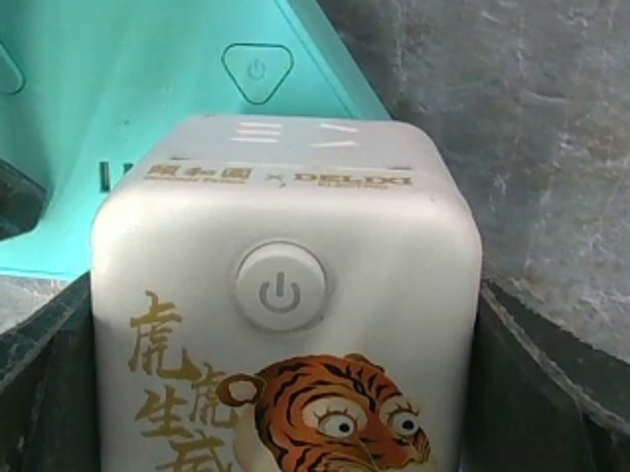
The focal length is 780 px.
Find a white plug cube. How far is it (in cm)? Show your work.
Location: (285, 279)
Opposite edges: (95, 318), (470, 330)
Span in pixels = √((470 - 95)² + (330 - 318)²) = 375 px
Actual span ≈ 5.4 cm
Distance from the camera = focal length · actual span / span in pixels = 780 · 5.4 / 375 = 11.2 cm
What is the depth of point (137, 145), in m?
0.179
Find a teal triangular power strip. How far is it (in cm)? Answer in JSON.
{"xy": [139, 2], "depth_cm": 17.2}
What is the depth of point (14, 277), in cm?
22.9
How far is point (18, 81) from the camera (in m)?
0.182
